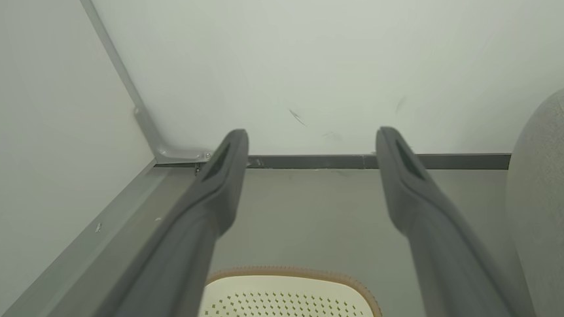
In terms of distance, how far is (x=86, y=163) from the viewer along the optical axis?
911 millimetres

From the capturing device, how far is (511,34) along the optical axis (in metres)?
0.612

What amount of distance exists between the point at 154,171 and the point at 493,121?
3.368ft

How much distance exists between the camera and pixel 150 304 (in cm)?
6.3

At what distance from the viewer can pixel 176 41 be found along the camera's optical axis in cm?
87.5

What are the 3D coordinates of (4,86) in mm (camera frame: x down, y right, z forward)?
(-162, -624, 733)

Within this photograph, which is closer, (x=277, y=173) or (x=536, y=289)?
(x=536, y=289)

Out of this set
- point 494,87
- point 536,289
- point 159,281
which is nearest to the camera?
point 159,281

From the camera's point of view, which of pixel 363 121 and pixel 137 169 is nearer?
pixel 363 121

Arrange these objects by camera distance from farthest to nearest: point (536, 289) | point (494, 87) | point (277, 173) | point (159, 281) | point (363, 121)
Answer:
point (277, 173)
point (363, 121)
point (494, 87)
point (536, 289)
point (159, 281)

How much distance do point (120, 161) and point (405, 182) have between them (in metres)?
1.067

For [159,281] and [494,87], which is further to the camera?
[494,87]

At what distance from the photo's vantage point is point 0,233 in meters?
0.719

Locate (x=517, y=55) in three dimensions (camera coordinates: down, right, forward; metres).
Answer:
(-0.212, 0.481, 0.631)

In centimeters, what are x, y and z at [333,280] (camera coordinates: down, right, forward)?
(19.3, 8.2, 51.4)

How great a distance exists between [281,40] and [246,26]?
0.295ft

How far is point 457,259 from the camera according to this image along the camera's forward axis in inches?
2.61

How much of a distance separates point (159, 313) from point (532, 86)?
2.739 feet

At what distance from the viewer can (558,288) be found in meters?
0.329

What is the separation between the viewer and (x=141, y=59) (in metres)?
0.946

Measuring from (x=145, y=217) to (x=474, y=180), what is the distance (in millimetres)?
943

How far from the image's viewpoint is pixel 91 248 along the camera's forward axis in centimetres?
92.3

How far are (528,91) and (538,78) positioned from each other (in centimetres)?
3.2
